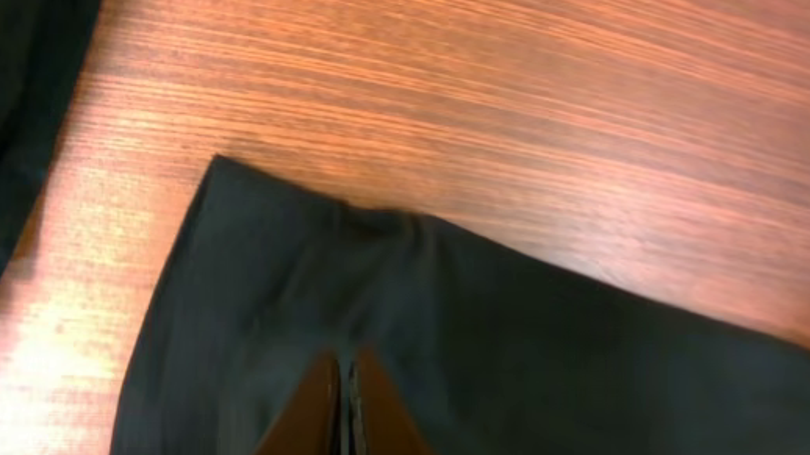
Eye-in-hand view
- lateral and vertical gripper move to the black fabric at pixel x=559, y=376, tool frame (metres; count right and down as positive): 0.117, 0.142
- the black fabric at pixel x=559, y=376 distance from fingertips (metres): 0.228
